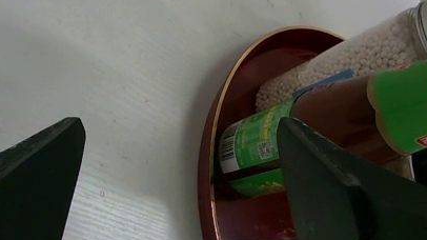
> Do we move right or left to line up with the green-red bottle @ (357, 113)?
Right.
